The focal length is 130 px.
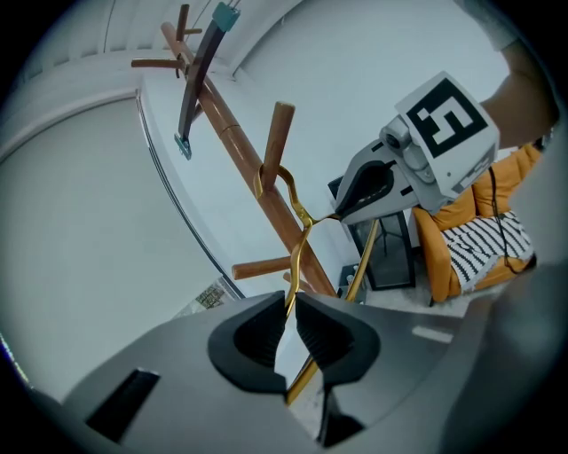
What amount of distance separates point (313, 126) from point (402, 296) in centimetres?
166.5

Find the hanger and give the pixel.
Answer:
(297, 257)

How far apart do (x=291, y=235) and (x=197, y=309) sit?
85.5 centimetres

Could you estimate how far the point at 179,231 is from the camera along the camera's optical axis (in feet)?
2.192

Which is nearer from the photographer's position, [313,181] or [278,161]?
[278,161]

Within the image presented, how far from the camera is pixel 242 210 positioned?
2.512ft

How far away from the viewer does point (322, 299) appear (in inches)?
3.51

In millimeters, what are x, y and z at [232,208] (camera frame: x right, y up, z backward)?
(-296, 93, -720)

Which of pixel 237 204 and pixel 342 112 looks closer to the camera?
pixel 237 204

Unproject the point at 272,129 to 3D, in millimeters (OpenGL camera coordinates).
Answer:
(-11, 87, -105)

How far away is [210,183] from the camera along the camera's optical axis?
0.665m

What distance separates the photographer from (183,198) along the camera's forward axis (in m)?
0.671

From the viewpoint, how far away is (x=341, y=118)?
2.991ft

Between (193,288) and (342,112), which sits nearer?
(193,288)

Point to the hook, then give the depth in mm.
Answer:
[270, 179], 152 mm

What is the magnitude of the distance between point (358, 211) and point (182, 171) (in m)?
0.815

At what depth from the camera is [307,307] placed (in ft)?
0.287

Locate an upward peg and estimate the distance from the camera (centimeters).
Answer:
[280,133], 10.6 centimeters

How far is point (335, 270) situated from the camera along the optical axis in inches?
54.78

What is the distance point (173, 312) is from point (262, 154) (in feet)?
4.101
